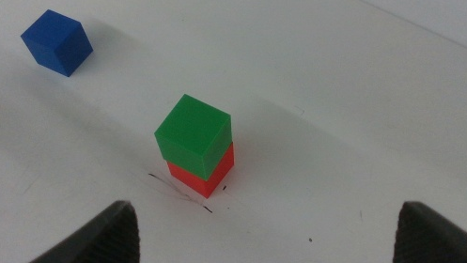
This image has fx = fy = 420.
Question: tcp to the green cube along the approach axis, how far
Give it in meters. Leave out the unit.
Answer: 0.253

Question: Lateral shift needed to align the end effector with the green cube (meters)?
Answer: left by 0.053

